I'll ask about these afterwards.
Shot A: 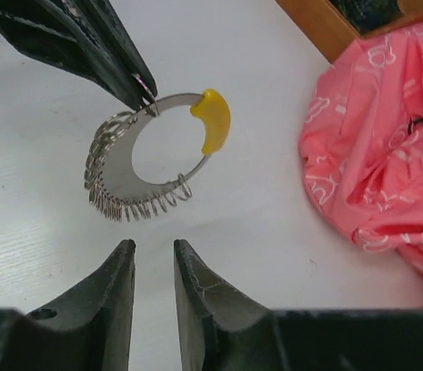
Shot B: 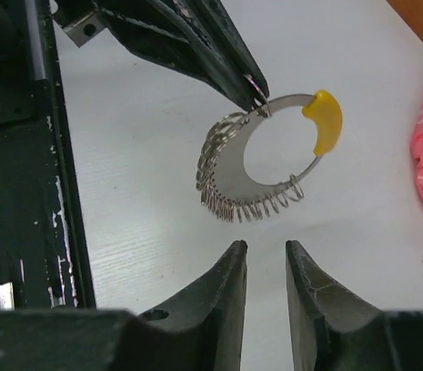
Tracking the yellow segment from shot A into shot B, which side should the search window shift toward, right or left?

Right.

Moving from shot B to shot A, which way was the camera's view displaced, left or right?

Right.

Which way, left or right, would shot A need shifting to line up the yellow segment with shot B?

Right.

